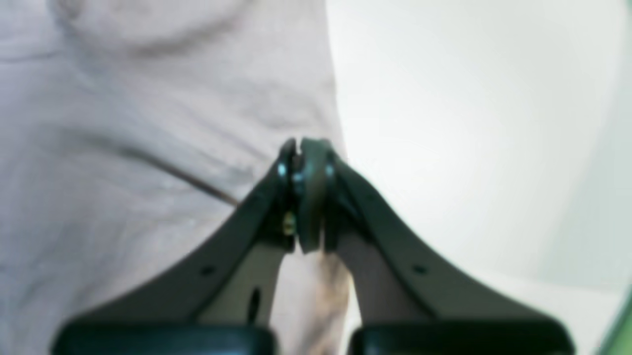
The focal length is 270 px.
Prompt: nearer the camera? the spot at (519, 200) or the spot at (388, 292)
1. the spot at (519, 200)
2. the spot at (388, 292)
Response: 2.

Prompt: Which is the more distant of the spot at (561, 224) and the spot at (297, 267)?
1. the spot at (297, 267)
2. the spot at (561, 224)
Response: 2.

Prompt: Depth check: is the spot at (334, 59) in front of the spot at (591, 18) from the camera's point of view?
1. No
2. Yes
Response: 2.

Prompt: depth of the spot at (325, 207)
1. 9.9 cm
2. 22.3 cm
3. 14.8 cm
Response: 1.

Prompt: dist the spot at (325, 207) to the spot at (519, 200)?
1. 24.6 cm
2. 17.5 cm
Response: 2.

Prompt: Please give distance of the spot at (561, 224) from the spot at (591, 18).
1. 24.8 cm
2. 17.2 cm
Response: 2.

